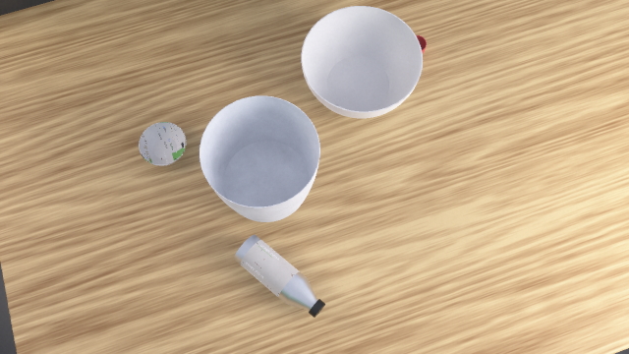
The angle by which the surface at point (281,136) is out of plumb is 10 deg.
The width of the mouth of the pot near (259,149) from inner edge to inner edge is 193mm.
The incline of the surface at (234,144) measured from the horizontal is 80 deg.
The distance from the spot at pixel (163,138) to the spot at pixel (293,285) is 385mm.
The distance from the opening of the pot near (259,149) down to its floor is 148mm.
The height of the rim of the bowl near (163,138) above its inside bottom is 22mm.
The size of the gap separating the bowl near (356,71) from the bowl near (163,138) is 246mm.
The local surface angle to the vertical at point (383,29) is 23 deg.
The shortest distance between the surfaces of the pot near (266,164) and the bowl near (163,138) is 76mm.
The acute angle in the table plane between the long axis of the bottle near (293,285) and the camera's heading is 51 deg.
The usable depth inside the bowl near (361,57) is 98mm.
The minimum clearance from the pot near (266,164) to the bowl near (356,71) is 62mm.
